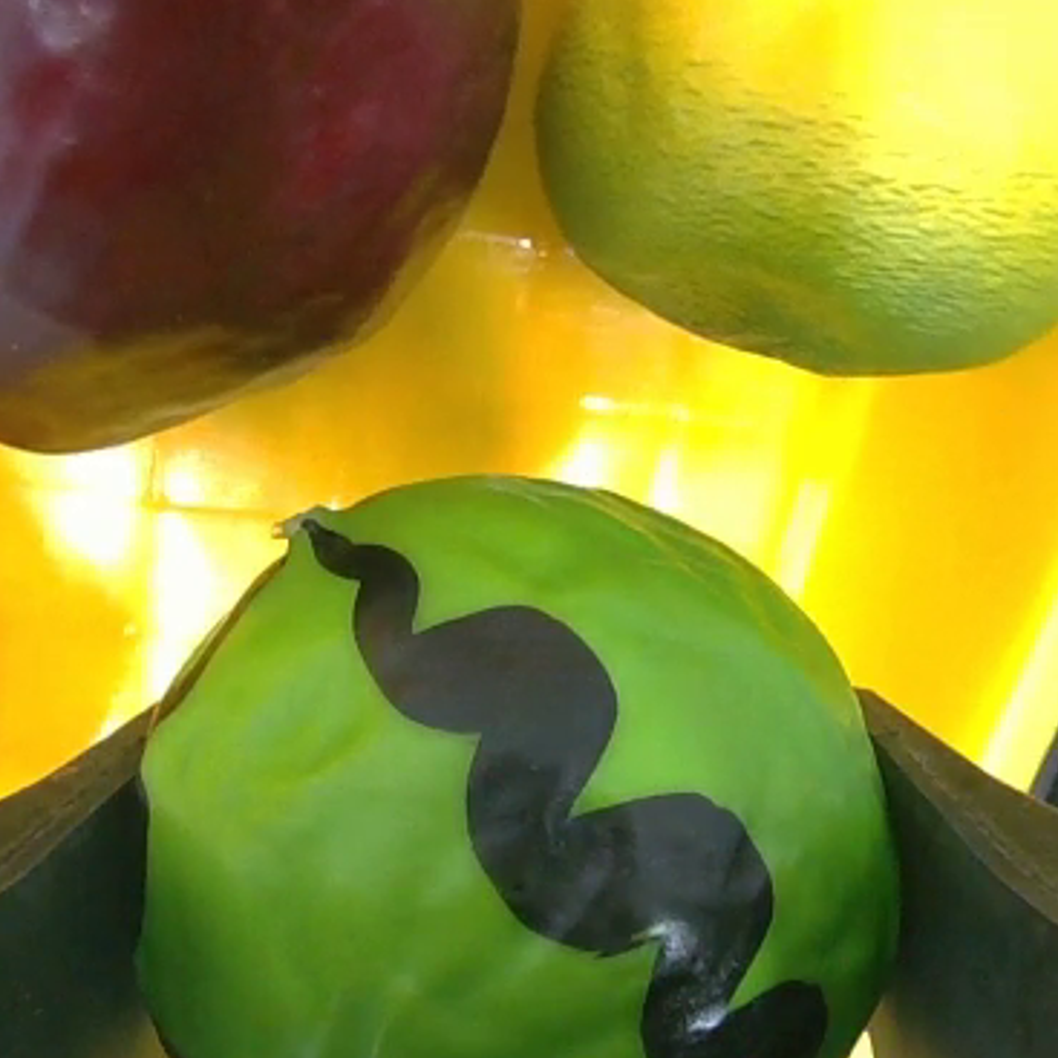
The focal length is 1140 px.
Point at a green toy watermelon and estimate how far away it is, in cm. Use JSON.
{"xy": [520, 947], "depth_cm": 8.5}
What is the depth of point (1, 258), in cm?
9.6
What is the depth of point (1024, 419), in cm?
16.0
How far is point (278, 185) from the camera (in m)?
0.100
